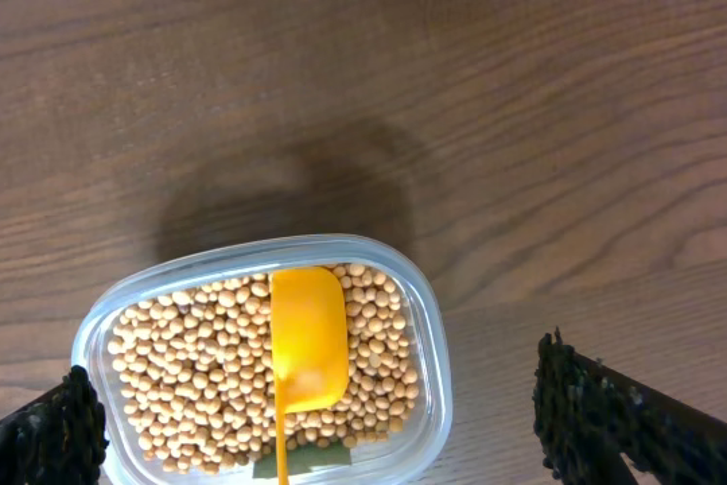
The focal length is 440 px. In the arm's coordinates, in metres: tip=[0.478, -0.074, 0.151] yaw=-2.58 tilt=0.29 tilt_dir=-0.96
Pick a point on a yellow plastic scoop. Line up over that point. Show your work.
Yellow plastic scoop: at (307, 317)
Where the gripper would land: (306, 293)
Offset right in the picture ≈ 0.001 m
Offset up in the picture ≈ -0.009 m
Picture right, in the arm's axes = (cos(yaw), sin(yaw)) = (cos(-2.58), sin(-2.58)) = (-0.846, -0.533)
Picture up, in the arm's axes = (-sin(yaw), cos(yaw)) = (0.533, -0.846)
Move = offset right * picture right + offset up * picture up = 0.001 * (-0.846, -0.533) + (-0.009) * (0.533, -0.846) = (-0.006, 0.007) m
Target = tip + move = (0.478, -0.074) + (-0.006, 0.007) = (0.472, -0.067) m
Distance to move = sqrt((-0.006)^2 + 0.007^2) = 0.009 m
Already lined up (within 0.02 m)? 0.009 < 0.02, so yes
